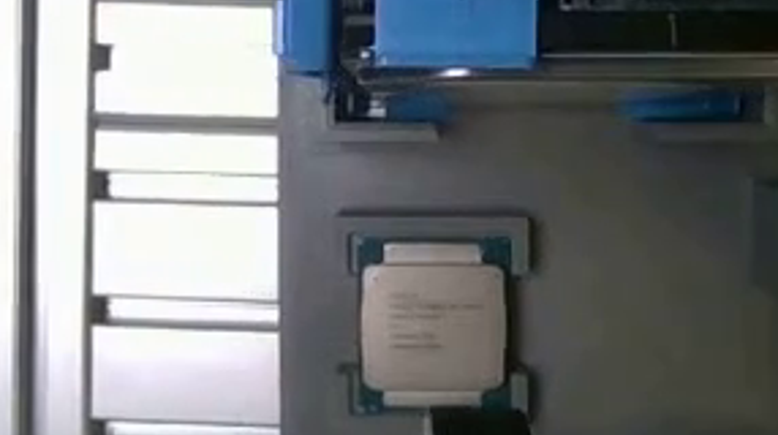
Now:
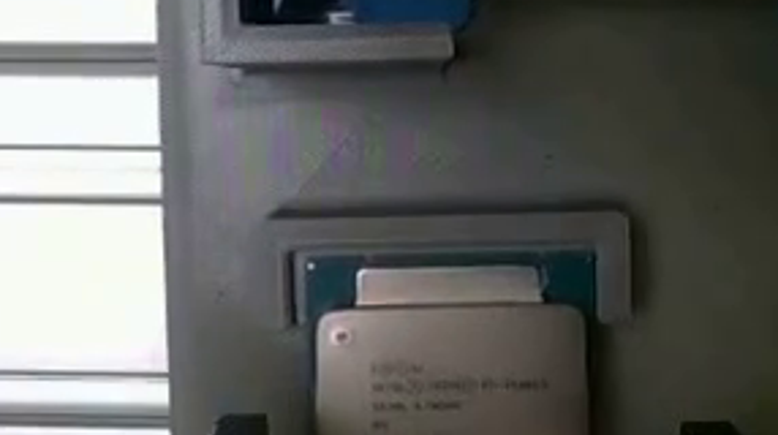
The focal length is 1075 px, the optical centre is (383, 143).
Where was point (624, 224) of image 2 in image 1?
[526, 223]
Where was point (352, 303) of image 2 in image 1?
[381, 261]
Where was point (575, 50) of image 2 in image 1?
[505, 129]
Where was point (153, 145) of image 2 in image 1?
[272, 174]
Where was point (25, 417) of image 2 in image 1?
[195, 324]
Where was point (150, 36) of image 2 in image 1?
[273, 114]
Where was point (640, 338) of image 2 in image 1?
[537, 286]
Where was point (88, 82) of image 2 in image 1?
[236, 138]
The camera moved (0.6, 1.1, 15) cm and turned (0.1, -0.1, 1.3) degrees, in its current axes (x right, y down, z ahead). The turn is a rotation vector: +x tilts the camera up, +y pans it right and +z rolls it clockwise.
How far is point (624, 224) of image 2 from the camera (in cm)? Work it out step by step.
Same point in image 1: (526, 223)
Lens distortion: small
Without the rotation = (526, 223) rotated by (-0.1, 0.1, -1.3) degrees = (530, 222)
Shift in x = 530 - 624 = -94 px
Pixels from centre = 530 - 383 = 147 px
Depth = (focal length * move right - pixels from centre * move ahead) / shift = (1075 * 0.6 - 147 * 15) / (-94) = (645 - 2205) / (-94) = -1560 / (-94) = 16.6 cm
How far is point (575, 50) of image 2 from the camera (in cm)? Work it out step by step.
Same point in image 1: (505, 129)
Lens distortion: small
Without the rotation = (505, 129) rotated by (-0.1, 0.1, -1.3) degrees = (507, 128)
Shift in y = 128 - 50 = 78 px
Pixels from centre = 128 - 143 = -15 px
Depth = (focal length * move down - pixels from centre * move ahead) / shift = (1075 * 1.1 - (-15) * 15) / 78 = (1182.5 - (-225)) / 78 = 1407.5 / 78 = 18.0 cm
